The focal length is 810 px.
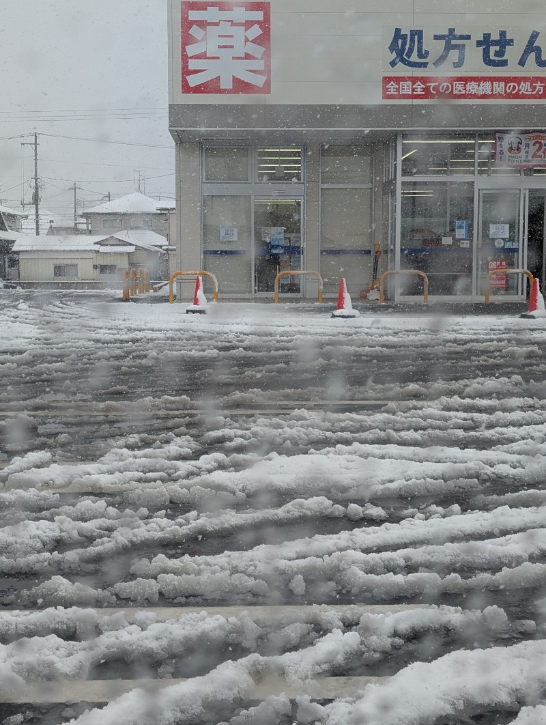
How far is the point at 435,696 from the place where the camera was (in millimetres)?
2166

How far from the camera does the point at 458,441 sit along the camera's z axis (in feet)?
16.5

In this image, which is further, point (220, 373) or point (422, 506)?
point (220, 373)

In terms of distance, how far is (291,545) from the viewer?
10.7 feet

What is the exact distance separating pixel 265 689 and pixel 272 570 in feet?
2.68

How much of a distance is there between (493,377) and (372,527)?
14.7ft

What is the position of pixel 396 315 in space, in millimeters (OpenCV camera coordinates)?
(2308, -884, 15125)

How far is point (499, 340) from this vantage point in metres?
11.0

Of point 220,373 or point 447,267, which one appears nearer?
point 220,373

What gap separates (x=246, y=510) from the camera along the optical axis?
3711 millimetres

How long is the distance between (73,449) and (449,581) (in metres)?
2.68

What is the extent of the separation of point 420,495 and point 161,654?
1861mm

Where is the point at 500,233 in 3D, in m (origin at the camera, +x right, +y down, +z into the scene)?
(5.32, -3.02, 18.98)

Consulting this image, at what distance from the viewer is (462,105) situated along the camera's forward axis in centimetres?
1786

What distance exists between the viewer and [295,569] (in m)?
3.03

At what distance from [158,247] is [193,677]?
234 ft

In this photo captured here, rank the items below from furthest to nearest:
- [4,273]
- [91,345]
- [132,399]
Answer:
[4,273], [91,345], [132,399]

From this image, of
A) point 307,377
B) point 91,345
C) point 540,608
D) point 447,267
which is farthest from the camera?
point 447,267

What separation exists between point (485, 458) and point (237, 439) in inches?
58.9

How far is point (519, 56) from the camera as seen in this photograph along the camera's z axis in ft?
59.0

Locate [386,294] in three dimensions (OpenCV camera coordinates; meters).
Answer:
(2.79, -1.67, 19.92)

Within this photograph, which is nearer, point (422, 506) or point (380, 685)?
point (380, 685)

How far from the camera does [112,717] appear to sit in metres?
2.07
